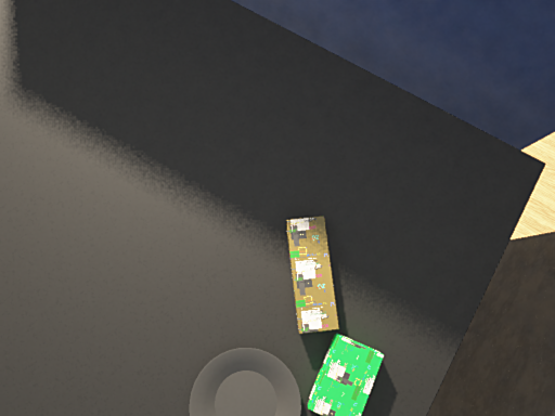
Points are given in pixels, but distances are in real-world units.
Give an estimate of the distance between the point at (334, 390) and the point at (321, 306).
14.0 centimeters
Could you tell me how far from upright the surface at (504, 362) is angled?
0°
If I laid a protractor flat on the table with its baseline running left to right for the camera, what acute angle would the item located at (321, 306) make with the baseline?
84°
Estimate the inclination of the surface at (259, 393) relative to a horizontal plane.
0°
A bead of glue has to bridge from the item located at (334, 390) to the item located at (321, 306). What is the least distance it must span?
0.9 centimeters
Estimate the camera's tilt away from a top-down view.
10°
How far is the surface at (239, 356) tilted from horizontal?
22°
